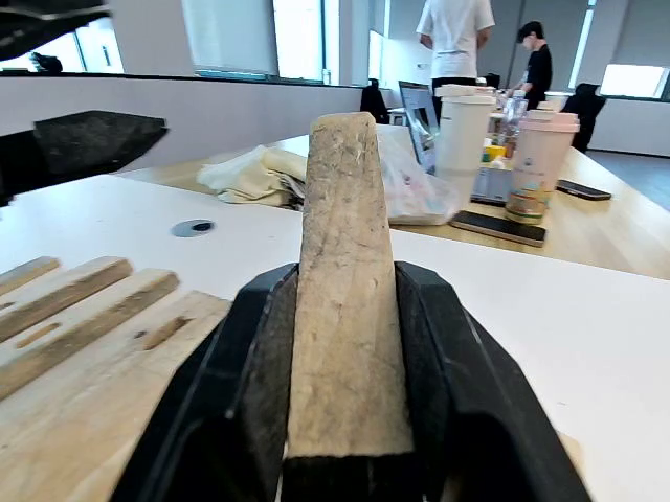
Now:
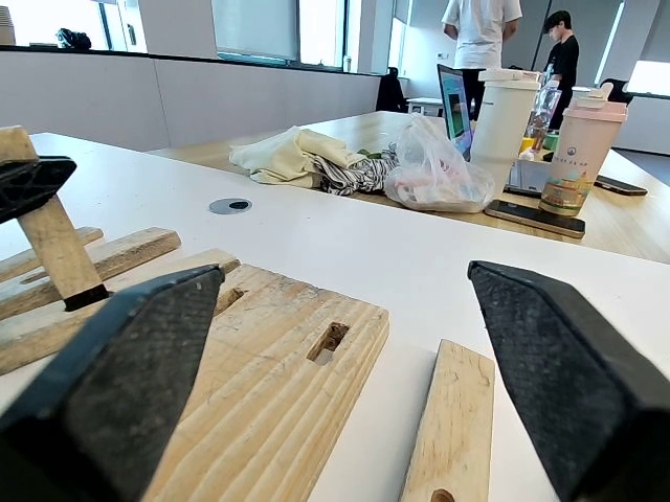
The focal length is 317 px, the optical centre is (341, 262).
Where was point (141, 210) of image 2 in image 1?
[102, 237]
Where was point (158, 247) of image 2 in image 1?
[109, 275]
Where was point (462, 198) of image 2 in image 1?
[425, 211]
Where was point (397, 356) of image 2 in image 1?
hidden
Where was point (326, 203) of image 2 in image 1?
[291, 221]
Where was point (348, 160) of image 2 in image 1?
hidden
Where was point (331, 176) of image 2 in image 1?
[298, 193]
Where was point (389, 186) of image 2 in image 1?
hidden
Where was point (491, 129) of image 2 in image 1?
[451, 143]
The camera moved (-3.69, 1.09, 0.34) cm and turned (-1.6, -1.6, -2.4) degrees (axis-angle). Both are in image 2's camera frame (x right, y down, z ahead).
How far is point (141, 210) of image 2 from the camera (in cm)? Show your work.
In image 1: (102, 237)
Lens distortion: small
With the camera's turn undone = (102, 237) rotated by (1.6, 1.6, 2.4) degrees = (116, 219)
Parallax in x = 116 - 141 = -25 px
Pixels from centre = 116 - 341 = -225 px
Depth = (focal length * move right - pixels from centre * move ahead) / parallax = (317 * (-3.69) - (-225) * 0.34) / (-25) = (-1169.73 - (-76.5)) / (-25) = -1093.23 / (-25) = 43.7 cm
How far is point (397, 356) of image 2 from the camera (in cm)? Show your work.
In image 1: hidden, so can't triangulate
Depth: about 22.6 cm
